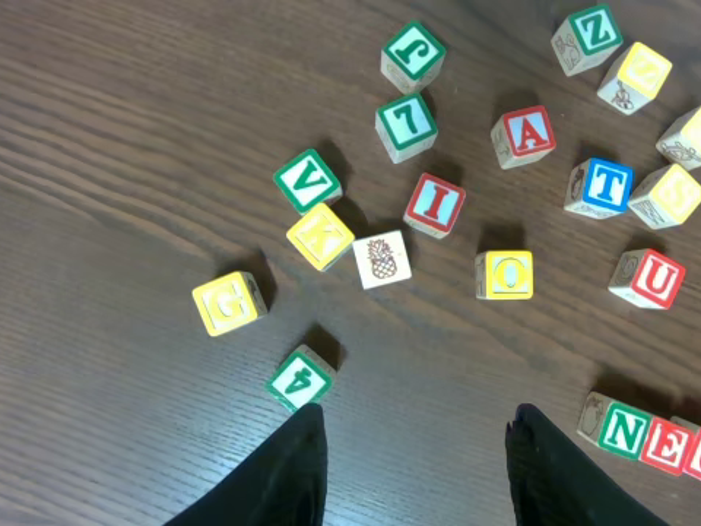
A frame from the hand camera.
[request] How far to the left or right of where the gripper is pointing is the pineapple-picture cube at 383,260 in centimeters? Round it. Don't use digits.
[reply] Left: two centimetres.
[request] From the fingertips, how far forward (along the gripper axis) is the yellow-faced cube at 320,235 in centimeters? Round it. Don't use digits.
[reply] Nineteen centimetres.
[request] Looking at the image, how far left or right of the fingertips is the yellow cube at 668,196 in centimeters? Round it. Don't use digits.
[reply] Right: seventeen centimetres.
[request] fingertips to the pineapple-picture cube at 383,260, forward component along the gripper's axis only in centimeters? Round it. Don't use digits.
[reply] Nineteen centimetres.
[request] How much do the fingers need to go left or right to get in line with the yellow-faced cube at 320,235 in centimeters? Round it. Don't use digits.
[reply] Left: six centimetres.
